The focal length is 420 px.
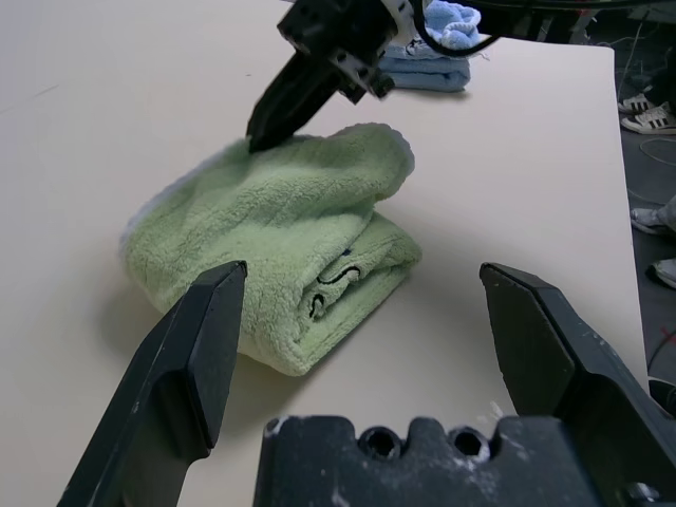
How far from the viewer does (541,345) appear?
9.0 cm

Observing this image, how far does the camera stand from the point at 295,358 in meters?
0.196

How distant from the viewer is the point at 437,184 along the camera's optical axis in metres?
0.365

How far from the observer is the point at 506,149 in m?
0.410

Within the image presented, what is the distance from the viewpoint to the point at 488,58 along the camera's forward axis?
0.575 metres

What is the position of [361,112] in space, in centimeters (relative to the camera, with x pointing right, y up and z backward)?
(2.6, 15.8, -45.8)

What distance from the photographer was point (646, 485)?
64 mm

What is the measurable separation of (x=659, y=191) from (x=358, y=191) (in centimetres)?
187.8

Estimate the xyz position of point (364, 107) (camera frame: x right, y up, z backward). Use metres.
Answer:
(0.030, 0.167, -0.466)

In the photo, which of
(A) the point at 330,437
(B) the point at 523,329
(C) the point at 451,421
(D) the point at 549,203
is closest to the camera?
(A) the point at 330,437

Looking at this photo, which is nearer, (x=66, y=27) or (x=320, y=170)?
(x=320, y=170)

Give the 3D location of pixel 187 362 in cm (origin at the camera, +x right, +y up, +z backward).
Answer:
(-2.8, -2.0, -7.8)

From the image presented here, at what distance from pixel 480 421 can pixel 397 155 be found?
0.152m

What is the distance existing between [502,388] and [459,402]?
2.7cm

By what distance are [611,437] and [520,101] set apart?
0.490 meters

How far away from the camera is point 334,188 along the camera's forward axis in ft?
0.735

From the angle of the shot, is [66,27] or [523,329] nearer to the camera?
[523,329]

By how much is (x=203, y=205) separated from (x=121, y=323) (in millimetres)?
98

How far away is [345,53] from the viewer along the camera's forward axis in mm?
225

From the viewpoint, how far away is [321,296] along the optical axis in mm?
217

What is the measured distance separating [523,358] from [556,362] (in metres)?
0.015

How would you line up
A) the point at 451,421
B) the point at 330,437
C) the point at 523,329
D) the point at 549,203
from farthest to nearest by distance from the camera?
the point at 549,203 > the point at 451,421 > the point at 523,329 > the point at 330,437
